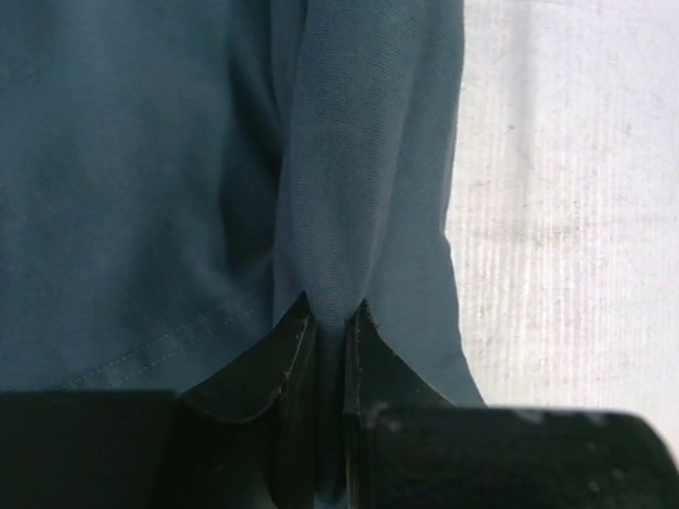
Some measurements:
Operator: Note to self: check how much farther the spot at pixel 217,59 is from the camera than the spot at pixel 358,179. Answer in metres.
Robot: 0.03
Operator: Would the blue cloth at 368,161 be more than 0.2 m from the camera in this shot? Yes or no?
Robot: no
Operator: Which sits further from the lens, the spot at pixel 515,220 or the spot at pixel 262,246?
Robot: spot at pixel 515,220
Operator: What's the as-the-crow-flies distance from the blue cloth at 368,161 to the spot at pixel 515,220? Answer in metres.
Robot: 0.10
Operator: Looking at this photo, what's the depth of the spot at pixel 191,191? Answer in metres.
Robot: 0.15
